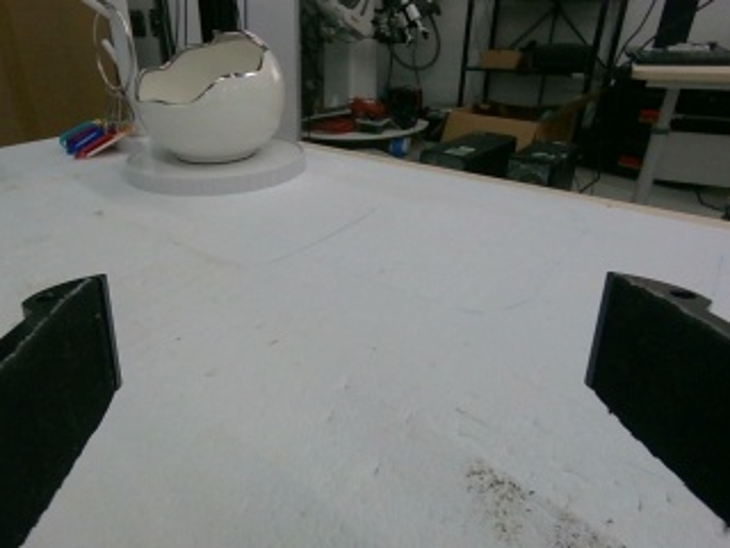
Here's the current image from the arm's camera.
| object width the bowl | 12.6 centimetres |
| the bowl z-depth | 39.1 centimetres |
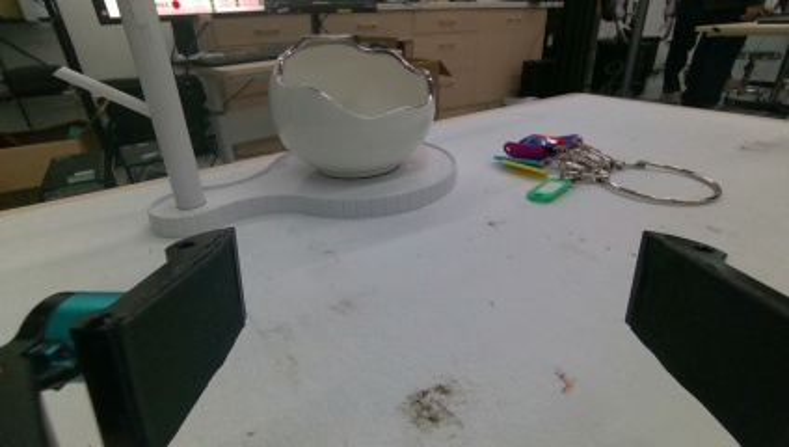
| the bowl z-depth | 37.9 centimetres |
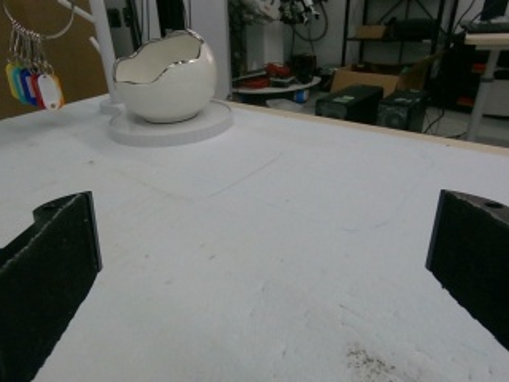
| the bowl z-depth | 39.1 centimetres |
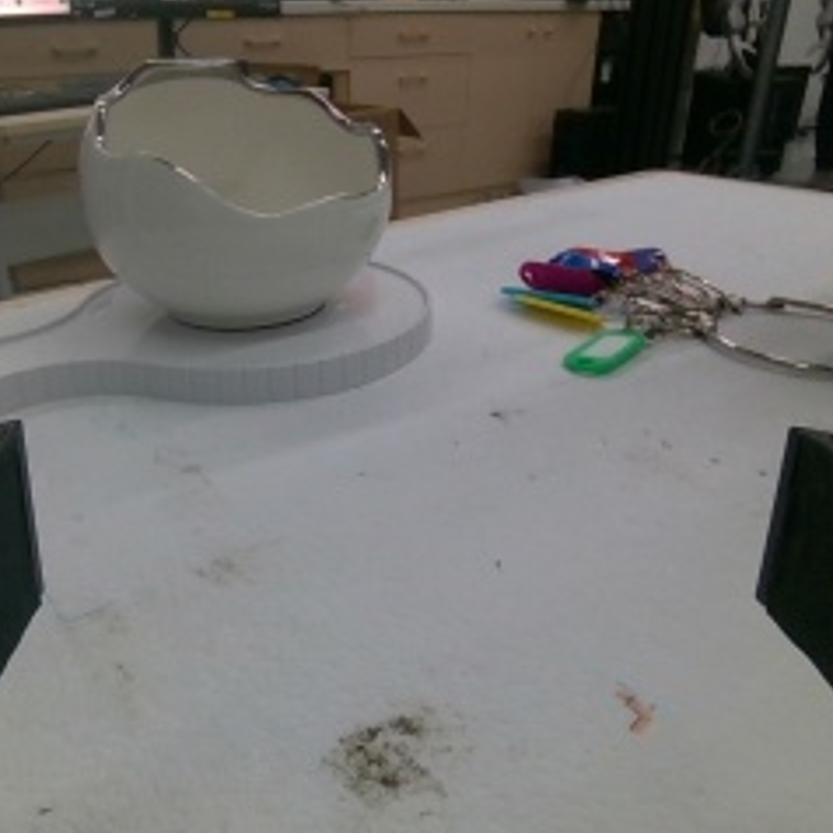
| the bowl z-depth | 37.9 centimetres |
